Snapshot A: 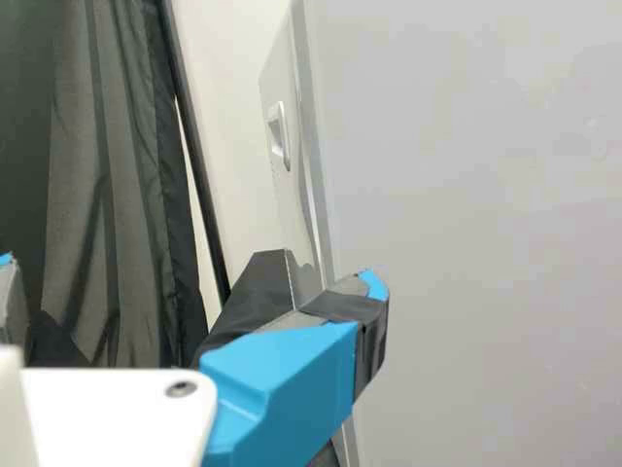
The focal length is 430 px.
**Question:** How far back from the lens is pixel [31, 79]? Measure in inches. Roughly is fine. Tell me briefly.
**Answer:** The camera's distance to pixel [31, 79] comes out to 29 inches.

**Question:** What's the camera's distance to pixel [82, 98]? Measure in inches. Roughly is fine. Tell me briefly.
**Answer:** The distance from the camera to pixel [82, 98] is 30 inches.

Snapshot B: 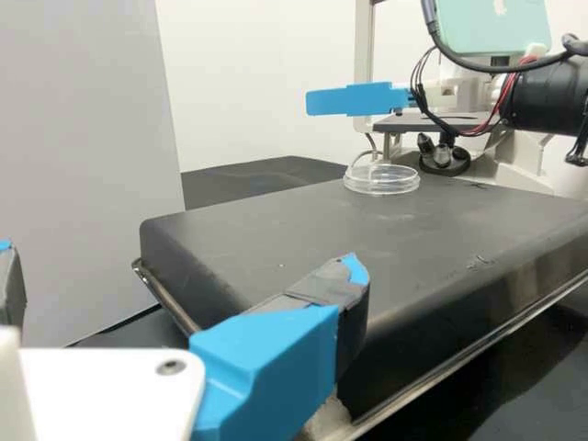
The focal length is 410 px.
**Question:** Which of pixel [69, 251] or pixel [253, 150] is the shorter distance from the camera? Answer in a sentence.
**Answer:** Between pixel [69, 251] and pixel [253, 150], the one that comes first in depth is pixel [69, 251].

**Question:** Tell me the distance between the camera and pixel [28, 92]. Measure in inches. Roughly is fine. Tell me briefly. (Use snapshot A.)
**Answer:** In camera coordinates, pixel [28, 92] has a depth of 30 inches.

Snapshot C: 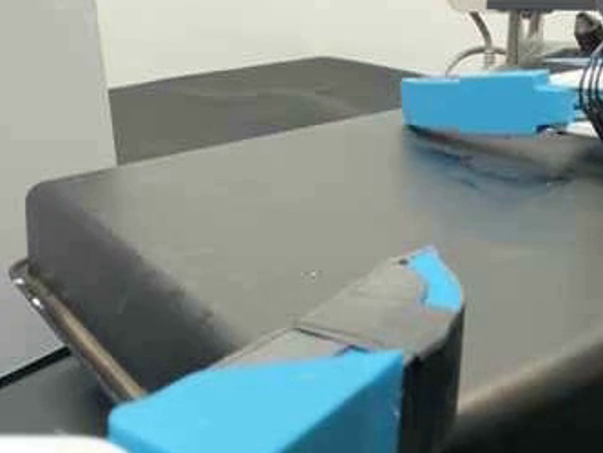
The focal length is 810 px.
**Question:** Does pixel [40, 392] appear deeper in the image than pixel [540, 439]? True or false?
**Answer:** true

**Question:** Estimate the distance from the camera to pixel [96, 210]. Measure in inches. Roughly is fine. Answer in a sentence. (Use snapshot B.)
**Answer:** From the look of it, pixel [96, 210] is 16 inches from the camera.

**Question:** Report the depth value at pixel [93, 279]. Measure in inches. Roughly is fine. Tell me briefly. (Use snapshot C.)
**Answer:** The camera is separated from pixel [93, 279] by 13 inches.

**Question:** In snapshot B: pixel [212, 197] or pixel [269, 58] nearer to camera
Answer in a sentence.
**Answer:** In the comparison between pixel [212, 197] and pixel [269, 58], the closer to the camera is pixel [212, 197].

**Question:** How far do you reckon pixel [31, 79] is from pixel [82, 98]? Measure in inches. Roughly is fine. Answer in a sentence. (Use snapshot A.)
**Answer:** The real-world distance between pixel [31, 79] and pixel [82, 98] is approximately 4 inches.

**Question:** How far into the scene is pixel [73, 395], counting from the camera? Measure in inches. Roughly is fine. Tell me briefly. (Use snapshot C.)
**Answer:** The camera's distance to pixel [73, 395] comes out to 18 inches.

